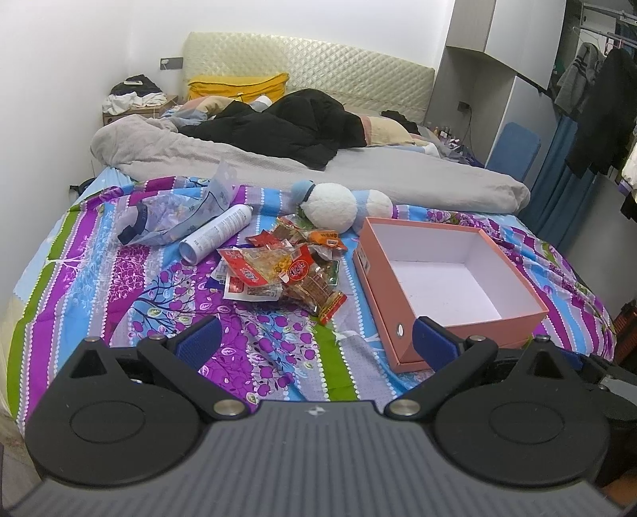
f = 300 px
Let me know the depth of the spot at [477, 250]. Roughly 700 mm.
The spot at [420, 39] closer than 700 mm to the lens? Nope.
How much distance separates the camera from the spot at [423, 107]? Roughly 2035 mm.
Find the real distance, not the image one, between the spot at [477, 250] and the spot at [420, 39]. Roughly 1963 mm.
